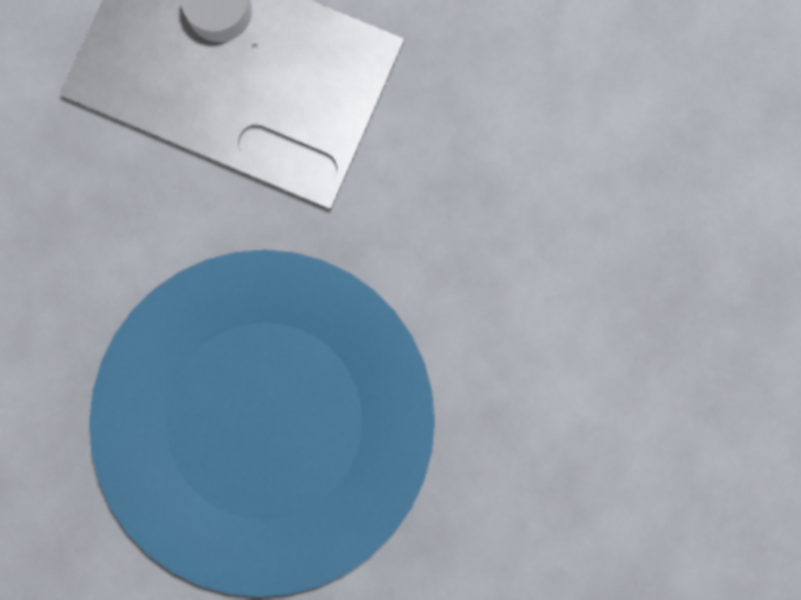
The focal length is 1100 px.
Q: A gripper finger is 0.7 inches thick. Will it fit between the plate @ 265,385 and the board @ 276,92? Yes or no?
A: yes
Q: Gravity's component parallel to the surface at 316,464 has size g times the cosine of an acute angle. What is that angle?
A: approx. 90 degrees
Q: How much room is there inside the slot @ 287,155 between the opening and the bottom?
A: approx. 0.3 inches
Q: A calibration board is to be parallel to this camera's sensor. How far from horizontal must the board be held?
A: approx. 5 degrees
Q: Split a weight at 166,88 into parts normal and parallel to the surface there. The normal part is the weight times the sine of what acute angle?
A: approx. 90 degrees
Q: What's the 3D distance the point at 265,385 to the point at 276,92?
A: approx. 8.2 inches
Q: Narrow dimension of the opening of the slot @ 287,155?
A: approx. 1.0 inches
